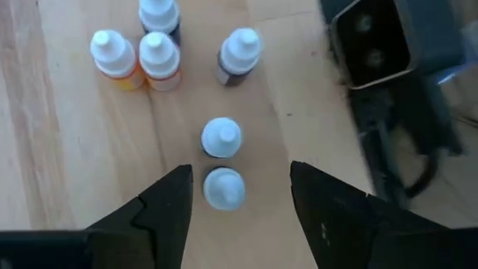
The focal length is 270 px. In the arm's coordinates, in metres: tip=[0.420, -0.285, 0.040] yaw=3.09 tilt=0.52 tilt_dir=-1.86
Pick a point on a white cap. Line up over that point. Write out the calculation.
White cap: at (223, 187)
Where the gripper would land: (240, 169)
Error right in the image ≈ -0.008 m
Error up in the image ≈ -0.006 m
Image right, in the arm's axes = (cos(yaw), sin(yaw)) = (cos(3.09), sin(3.09)) = (-0.999, 0.052)
Image up, in the arm's axes = (-sin(yaw), cos(yaw)) = (-0.052, -0.999)
Move = error right × image right + error up × image up = -0.008 × (-0.999, 0.052) + (-0.006) × (-0.052, -0.999) = (0.008, 0.006) m
Goal = tip + move = (0.420, -0.285) + (0.008, 0.006) = (0.428, -0.279) m
Distance to move = √(0.008² + 0.006²) = 0.010 m
Lined up to begin with (within 0.02 m)? 0.010 < 0.02, so yes
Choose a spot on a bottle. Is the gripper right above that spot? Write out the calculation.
Bottle: at (238, 56)
Where the gripper would land: (240, 169)
Error right in the image ≈ 0.000 m
Error up in the image ≈ 0.047 m
Image right, in the arm's axes = (cos(yaw), sin(yaw)) = (cos(3.09), sin(3.09)) = (-0.999, 0.052)
Image up, in the arm's axes = (-sin(yaw), cos(yaw)) = (-0.052, -0.999)
Move = error right × image right + error up × image up = 0.000 × (-0.999, 0.052) + 0.047 × (-0.052, -0.999) = (-0.002, -0.047) m
Goal = tip + move = (0.420, -0.285) + (-0.002, -0.047) = (0.418, -0.332) m
Distance to move = √((-0.002)² + (-0.047)²) = 0.047 m
Lined up (within 0.02 m)? 0.047 ≥ 0.02, so no
